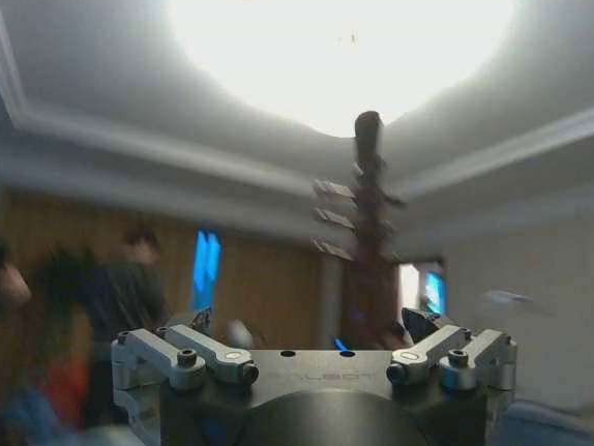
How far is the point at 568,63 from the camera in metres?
2.165

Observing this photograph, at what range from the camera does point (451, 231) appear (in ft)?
15.500

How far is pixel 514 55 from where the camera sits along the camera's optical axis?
2.115 m

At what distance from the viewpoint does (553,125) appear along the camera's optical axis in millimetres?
2760

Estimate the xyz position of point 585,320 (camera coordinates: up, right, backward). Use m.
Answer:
(-0.805, 2.378, -3.368)

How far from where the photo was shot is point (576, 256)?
350.5 centimetres

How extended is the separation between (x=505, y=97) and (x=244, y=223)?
291.9cm

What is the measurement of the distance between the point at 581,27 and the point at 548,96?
0.583 meters

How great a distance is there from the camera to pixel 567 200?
364.1 centimetres

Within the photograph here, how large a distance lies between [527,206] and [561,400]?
1.742 meters

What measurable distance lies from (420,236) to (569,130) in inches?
101.38

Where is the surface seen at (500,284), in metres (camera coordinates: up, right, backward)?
(-0.615, 2.039, -4.092)

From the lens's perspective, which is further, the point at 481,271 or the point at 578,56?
the point at 481,271

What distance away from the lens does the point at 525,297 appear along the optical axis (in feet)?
12.602

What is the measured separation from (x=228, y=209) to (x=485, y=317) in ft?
9.648

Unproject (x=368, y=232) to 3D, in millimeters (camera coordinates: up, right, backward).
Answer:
(-26, 192, -1095)

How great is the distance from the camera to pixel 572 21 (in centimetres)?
188.0

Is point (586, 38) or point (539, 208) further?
point (539, 208)

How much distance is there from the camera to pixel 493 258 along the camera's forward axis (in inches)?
165.94

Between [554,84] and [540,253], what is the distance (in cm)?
196.4
